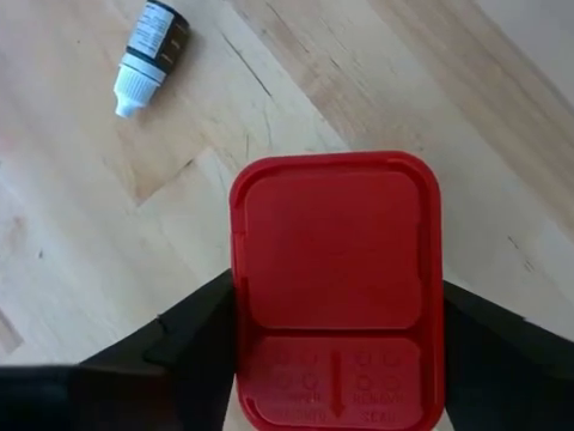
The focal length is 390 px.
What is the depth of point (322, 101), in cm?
16.4
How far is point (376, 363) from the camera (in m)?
0.084
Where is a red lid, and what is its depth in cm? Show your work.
Position in the image: (335, 259)
Edge pixels: (234, 295), (442, 289)
Size in pixels = √((442 − 234)² + (295 − 289)²) = 208 px
Actual size ≈ 4.6 cm
Depth = focal length × actual size / size in pixels = 390 × 4.6 / 208 = 8.6 cm
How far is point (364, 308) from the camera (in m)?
0.084
